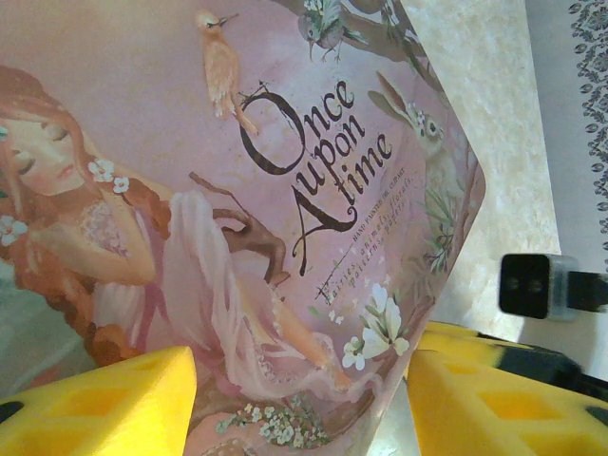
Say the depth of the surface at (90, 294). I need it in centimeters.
8.4

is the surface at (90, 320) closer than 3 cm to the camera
No.

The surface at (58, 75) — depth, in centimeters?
8.3

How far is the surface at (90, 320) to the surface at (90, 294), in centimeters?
0.6

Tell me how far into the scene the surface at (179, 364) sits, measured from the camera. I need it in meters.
0.084

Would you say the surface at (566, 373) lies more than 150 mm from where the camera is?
Yes.

